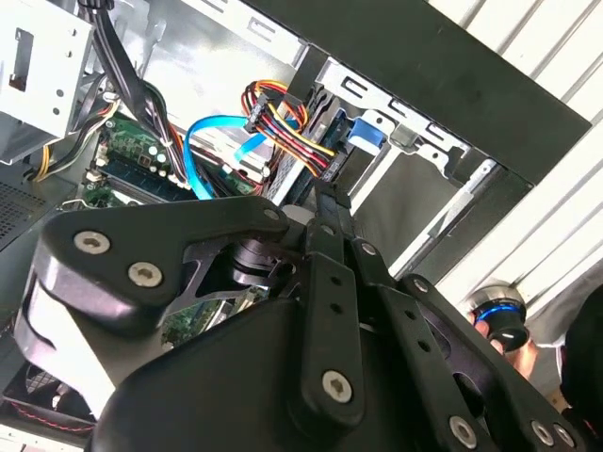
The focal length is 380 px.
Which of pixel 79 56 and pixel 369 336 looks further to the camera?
pixel 79 56

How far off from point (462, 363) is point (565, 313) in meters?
0.697

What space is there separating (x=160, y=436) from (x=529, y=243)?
1.496ft

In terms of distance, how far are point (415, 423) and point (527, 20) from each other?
1.164ft

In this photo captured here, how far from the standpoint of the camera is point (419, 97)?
0.164 metres

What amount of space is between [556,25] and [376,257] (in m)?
0.315

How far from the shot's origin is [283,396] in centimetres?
6.4

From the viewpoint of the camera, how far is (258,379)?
2.57 inches

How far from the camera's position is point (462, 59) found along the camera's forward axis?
0.156 meters

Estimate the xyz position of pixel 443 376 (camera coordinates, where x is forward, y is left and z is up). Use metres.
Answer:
(0.077, -0.030, -0.032)

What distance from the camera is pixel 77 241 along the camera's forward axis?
0.225 ft

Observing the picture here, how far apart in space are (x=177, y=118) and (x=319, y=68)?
225 mm

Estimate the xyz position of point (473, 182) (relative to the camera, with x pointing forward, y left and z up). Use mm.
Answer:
(192, -89, 22)

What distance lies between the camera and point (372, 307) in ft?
0.339

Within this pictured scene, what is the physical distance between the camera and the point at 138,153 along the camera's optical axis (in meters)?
0.347

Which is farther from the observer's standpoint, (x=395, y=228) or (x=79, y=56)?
(x=395, y=228)

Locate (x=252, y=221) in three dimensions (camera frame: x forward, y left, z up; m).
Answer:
(0.106, 0.013, 0.001)

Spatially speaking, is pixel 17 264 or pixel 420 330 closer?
pixel 420 330

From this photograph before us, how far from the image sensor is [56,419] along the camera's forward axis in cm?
32.8

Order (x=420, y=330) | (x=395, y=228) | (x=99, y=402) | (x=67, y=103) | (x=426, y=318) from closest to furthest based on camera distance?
(x=99, y=402) → (x=420, y=330) → (x=426, y=318) → (x=67, y=103) → (x=395, y=228)

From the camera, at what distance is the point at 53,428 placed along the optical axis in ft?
1.064

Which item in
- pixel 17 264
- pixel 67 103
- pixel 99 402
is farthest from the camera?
pixel 17 264

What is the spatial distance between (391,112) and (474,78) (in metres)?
0.037
